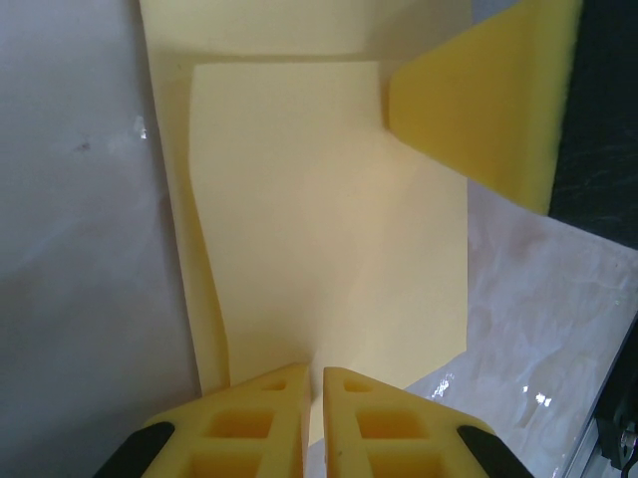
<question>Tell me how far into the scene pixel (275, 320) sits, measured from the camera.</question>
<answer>8.7cm</answer>
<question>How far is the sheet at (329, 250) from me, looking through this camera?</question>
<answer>9.4cm</answer>
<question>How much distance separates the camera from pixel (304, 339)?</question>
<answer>9.3cm</answer>
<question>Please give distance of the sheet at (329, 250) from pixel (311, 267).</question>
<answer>0.6cm</answer>
